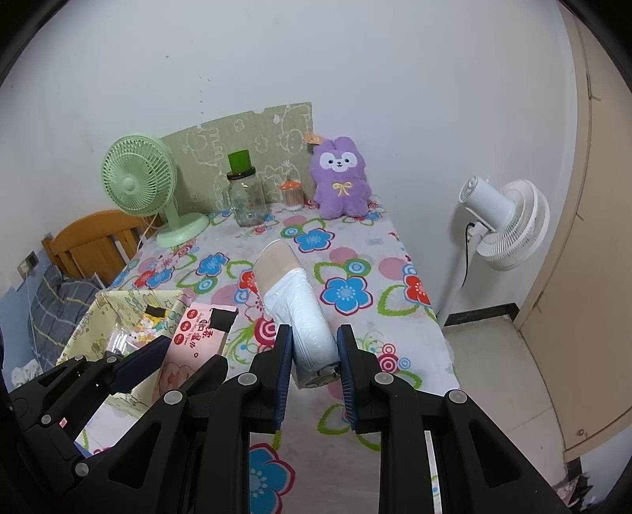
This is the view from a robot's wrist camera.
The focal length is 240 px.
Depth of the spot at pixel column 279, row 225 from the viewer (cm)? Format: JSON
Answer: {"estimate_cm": 57.7}
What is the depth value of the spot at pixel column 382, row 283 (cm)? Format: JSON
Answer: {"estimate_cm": 38.2}
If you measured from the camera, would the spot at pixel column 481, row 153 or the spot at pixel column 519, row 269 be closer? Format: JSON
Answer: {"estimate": "spot at pixel column 481, row 153"}
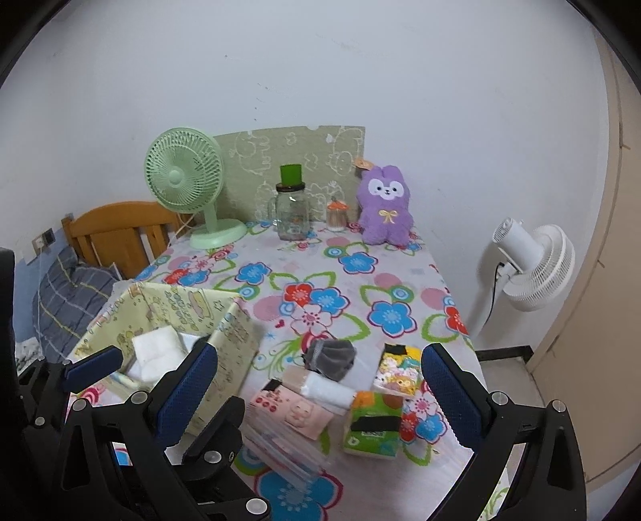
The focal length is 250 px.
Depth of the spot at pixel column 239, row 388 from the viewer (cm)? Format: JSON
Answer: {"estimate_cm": 27.6}
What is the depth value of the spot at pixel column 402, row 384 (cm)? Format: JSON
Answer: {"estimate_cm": 25.0}
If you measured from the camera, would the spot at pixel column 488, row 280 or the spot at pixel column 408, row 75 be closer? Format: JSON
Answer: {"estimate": "spot at pixel column 408, row 75"}
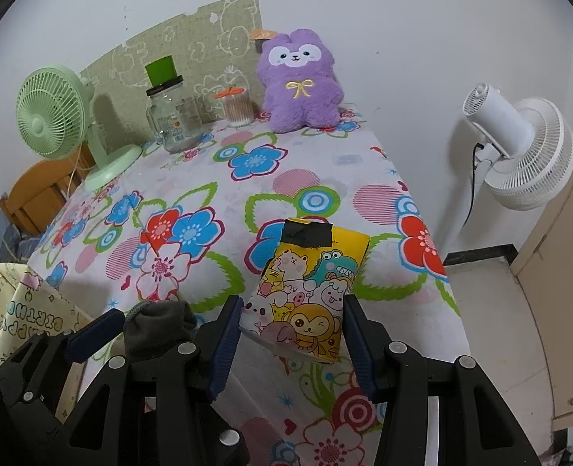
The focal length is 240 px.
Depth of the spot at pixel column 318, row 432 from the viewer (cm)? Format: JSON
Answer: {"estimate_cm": 10.6}
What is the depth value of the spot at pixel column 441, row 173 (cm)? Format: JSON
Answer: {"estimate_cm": 58.6}
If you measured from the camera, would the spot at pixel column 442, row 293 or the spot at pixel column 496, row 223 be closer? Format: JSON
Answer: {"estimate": "spot at pixel column 442, row 293"}
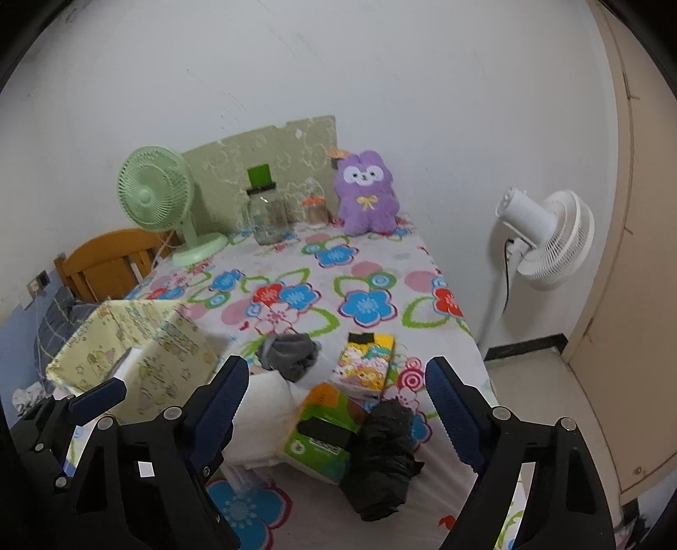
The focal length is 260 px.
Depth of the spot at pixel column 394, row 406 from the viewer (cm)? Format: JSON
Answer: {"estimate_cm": 20.0}
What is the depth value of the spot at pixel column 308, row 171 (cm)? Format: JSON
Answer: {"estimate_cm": 63.8}
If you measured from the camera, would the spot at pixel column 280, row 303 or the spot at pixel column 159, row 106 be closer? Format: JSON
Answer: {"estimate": "spot at pixel column 280, row 303"}
